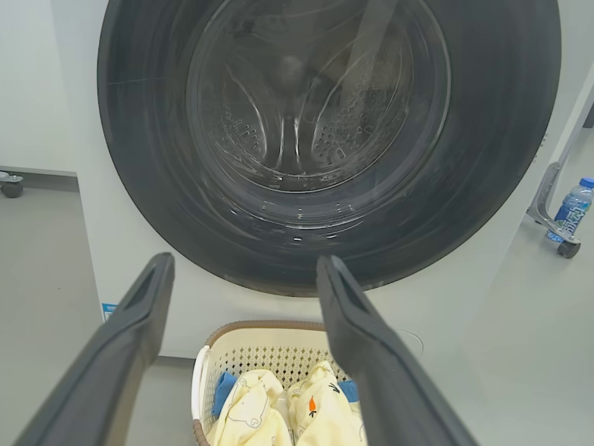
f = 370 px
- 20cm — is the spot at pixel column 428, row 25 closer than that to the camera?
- No.
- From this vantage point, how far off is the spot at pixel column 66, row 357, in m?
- About 0.601m.
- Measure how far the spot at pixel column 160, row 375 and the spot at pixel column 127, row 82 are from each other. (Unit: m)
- About 0.471m.
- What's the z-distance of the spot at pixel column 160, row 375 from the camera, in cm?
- About 60.4cm.
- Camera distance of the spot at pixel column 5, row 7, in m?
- About 0.812m.
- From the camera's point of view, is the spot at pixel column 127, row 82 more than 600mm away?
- No.
